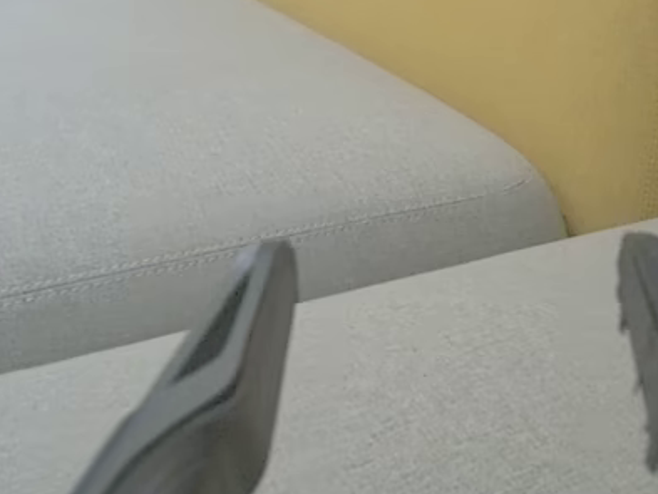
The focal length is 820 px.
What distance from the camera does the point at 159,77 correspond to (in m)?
0.80

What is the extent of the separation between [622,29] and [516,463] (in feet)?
1.47

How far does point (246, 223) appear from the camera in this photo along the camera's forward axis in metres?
0.58

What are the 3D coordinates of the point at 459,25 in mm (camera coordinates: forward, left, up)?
(853, -139, 237)

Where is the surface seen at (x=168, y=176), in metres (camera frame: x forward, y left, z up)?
(0.618, 0.115, 0.052)

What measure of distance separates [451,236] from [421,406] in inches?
12.16

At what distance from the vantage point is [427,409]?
33.1 cm

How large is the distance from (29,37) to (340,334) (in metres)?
0.72

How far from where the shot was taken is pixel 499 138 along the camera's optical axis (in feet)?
2.65

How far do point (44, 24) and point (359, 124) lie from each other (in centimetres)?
52.1

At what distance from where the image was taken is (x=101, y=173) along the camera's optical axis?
0.62 m

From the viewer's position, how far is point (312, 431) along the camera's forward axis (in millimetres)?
326

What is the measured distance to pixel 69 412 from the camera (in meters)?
0.36

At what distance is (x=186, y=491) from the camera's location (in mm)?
74

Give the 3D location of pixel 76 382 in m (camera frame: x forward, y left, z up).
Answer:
(0.386, 0.110, -0.059)

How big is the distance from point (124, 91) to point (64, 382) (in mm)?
439

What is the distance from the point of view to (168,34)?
0.99m
